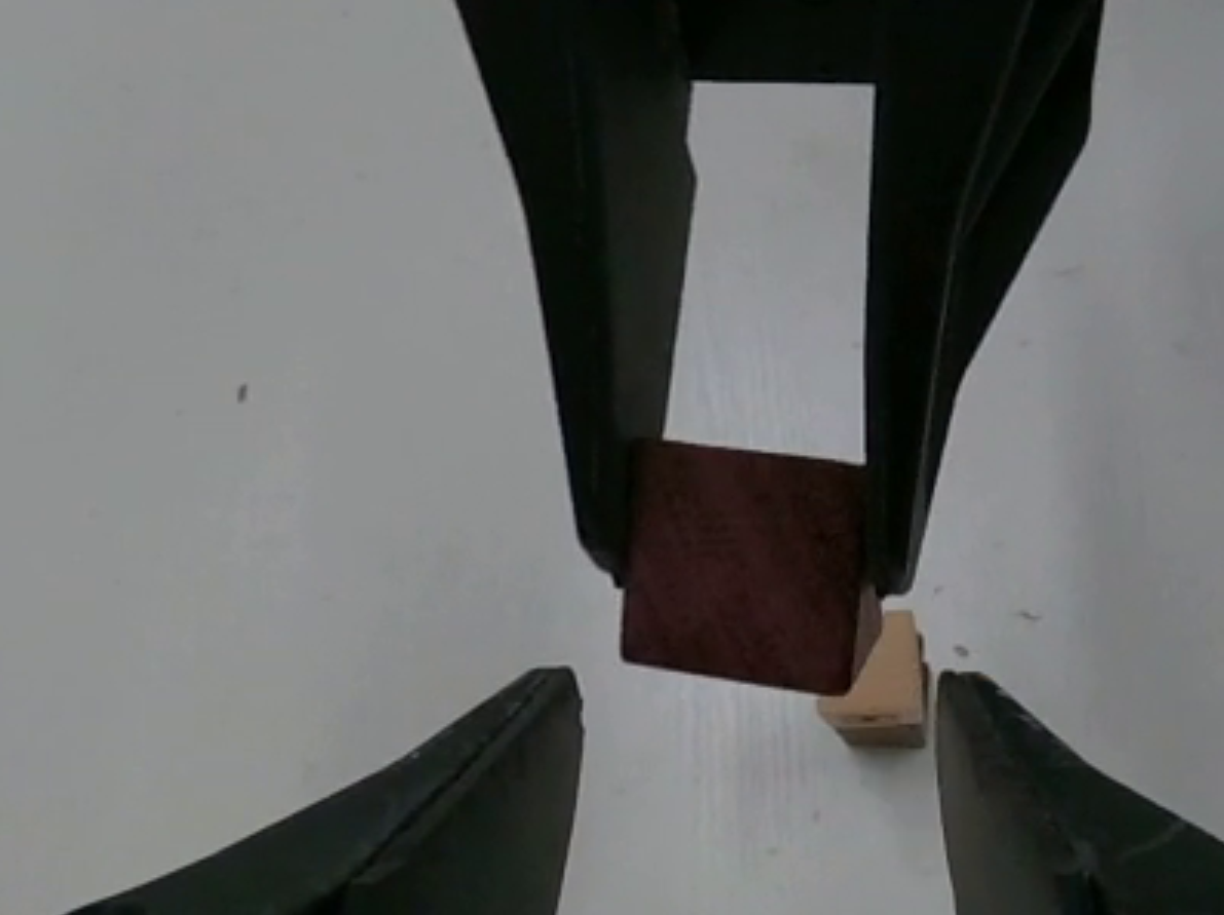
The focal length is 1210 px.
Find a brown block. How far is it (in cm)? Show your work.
Position in the image: (747, 589)
Edge pixels: (629, 555), (865, 581)
Apparent size = √((865 − 629)² + (581 − 555)²) = 237 px
True size ≈ 2.9 cm
Distance = focal length × true size ÷ apparent size = 1210 × 2.9 ÷ 237 = 14.8 cm
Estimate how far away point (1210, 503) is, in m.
0.441
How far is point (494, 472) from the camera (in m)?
0.484
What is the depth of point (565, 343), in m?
0.138
